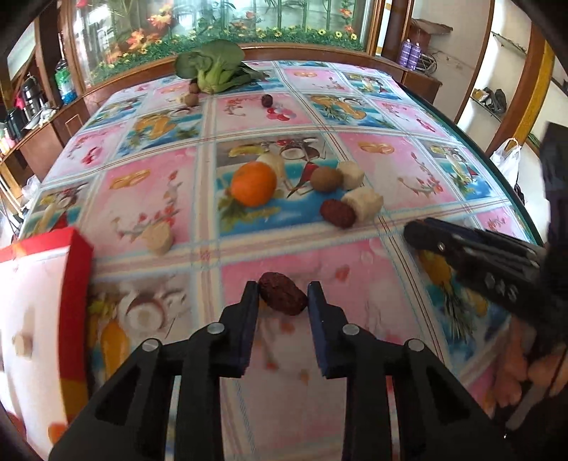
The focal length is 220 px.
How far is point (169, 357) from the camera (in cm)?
6.1
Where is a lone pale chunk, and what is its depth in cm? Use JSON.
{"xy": [160, 238], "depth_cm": 13.5}
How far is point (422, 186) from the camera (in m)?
0.20
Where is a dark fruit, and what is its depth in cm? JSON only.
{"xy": [267, 101], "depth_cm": 26.0}
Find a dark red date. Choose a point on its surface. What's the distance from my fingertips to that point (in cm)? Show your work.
Where the fingertips would meet: at (281, 290), depth ≈ 13.1 cm
Dark red date: at (284, 300), depth ≈ 10.9 cm
Forward = object depth − fingertip depth = 10.9 − 13.1 = -2.2 cm
Right of the fingertips ≈ 0.2 cm
Down from the fingertips ≈ -0.1 cm
Distance = √(forward² + right² + down²) = √((-2.2)² + 0.2² + (-0.1)²) = 2.2 cm
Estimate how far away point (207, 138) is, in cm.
21.8
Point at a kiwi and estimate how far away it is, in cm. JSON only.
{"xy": [326, 179], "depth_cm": 16.6}
